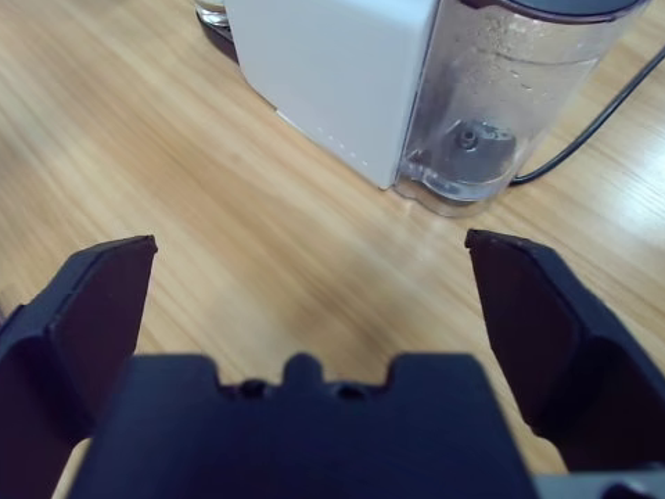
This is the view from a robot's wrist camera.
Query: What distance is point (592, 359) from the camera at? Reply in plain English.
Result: The estimated depth of point (592, 359) from the camera is 7.9 centimeters.
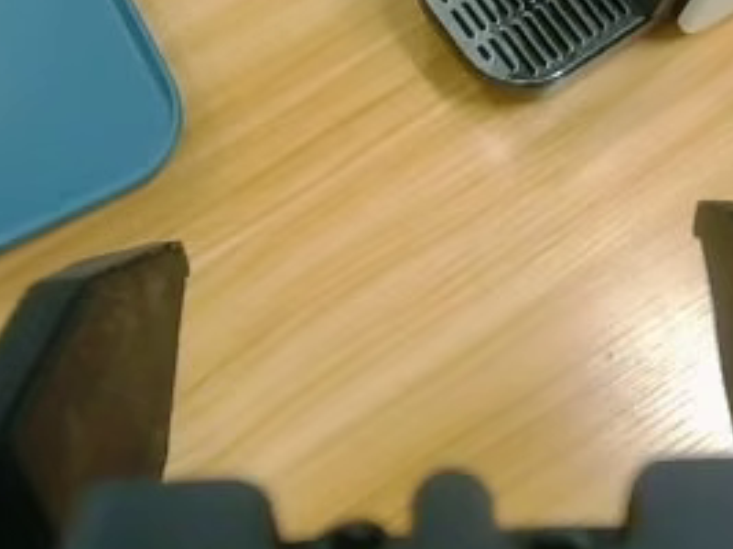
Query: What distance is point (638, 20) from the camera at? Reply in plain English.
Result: The estimated depth of point (638, 20) from the camera is 33.7 centimeters.
